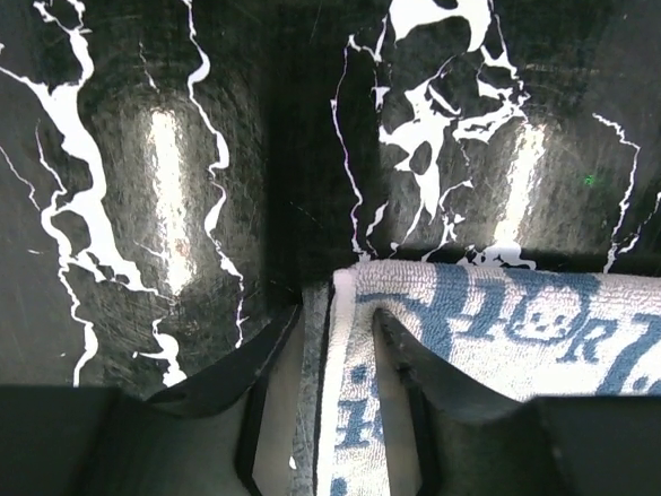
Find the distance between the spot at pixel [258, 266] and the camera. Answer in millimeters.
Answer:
143
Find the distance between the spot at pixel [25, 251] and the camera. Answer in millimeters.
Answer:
135
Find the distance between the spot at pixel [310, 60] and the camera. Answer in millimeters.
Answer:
119
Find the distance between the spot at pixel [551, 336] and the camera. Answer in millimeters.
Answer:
148
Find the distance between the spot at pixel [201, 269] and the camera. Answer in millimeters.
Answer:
142
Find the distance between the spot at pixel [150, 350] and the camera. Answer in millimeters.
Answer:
154
